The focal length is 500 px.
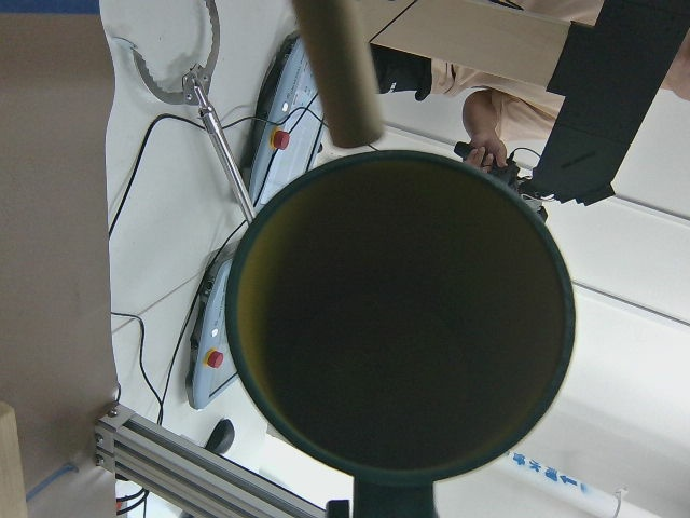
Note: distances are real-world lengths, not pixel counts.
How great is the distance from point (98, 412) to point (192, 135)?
0.350 m

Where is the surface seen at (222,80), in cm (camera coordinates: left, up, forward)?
(16.2, 23.9, 66.0)

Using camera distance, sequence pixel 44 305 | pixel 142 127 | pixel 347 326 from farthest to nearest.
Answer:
pixel 142 127 > pixel 44 305 > pixel 347 326

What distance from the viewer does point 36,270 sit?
1.159 ft

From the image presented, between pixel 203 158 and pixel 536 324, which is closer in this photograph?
pixel 536 324

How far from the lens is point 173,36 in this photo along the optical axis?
546mm

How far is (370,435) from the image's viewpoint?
5.96 inches

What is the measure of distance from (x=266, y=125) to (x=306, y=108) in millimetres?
116

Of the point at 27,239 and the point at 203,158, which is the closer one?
the point at 27,239

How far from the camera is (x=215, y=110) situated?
2.024 feet

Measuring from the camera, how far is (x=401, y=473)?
0.099m

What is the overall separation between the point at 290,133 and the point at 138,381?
17.80 inches

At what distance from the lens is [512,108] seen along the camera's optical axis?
1.328 m

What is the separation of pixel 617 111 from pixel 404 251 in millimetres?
774

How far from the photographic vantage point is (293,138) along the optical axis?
0.854 meters

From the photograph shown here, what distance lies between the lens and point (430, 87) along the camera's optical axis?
1.336 metres

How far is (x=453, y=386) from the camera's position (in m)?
0.151

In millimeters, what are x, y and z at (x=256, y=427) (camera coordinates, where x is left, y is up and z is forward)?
(247, -457, 1382)

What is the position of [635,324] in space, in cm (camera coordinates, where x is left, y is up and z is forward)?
(-128.9, -27.7, 222.5)

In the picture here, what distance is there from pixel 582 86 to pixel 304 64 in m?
0.435

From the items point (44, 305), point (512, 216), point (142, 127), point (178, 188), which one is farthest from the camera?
point (178, 188)

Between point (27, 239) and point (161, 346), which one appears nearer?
point (27, 239)

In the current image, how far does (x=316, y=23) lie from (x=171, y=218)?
2.078 ft
